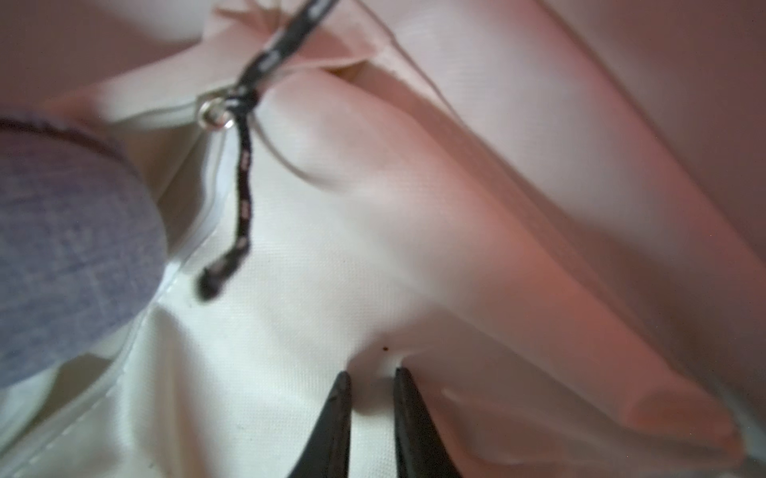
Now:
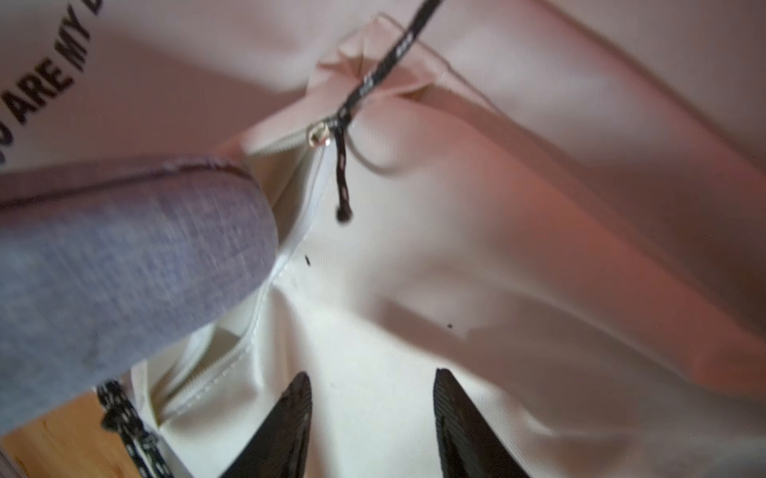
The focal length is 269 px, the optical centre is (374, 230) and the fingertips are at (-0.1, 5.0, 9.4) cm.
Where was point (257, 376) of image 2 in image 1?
[123, 431]
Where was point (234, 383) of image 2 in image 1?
[84, 443]
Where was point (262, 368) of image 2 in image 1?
[133, 420]
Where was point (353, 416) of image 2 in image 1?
[265, 464]
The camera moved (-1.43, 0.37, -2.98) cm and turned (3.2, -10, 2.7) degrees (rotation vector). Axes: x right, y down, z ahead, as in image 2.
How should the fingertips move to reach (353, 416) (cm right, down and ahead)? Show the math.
Match in image 1: (265, 464)
Lens distortion: small
With the camera's turn undone = (265, 464) rotated by (-3.2, 10, -2.7) degrees = (324, 483)
Shift in y = 483 - 416 = 67 px
Pixels from centre = 483 - 230 = 253 px
Depth = (focal length * move down - pixels from centre * move ahead) / shift = (269 * 0.37 - 253 * (-2.98)) / 67 = (99.53 - (-753.94)) / 67 = 853.47 / 67 = 12.7 cm
Right of the camera ~ -1.0 cm
Down from the camera ~ 8.3 cm
Offset = (right, down, depth) - fingertips = (-1.0, 8.3, 12.7) - (-0.1, 5.0, 9.4) = (-0.9, 3.3, 3.3) cm
Would the fingertips close on that exact spot? no
